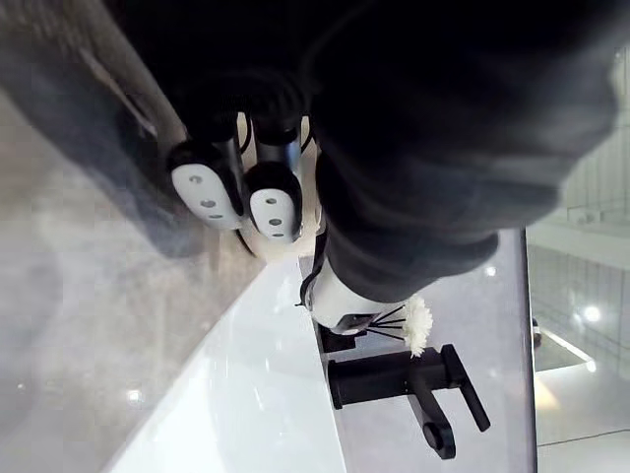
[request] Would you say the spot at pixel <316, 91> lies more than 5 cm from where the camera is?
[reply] Yes.
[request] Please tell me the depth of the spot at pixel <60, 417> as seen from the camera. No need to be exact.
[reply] 10 cm.
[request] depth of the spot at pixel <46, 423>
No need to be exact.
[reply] 10 cm.
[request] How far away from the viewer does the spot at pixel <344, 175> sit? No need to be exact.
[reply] 7 cm.
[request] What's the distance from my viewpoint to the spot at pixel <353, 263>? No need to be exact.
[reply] 9 cm.
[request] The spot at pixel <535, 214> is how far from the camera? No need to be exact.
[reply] 7 cm.
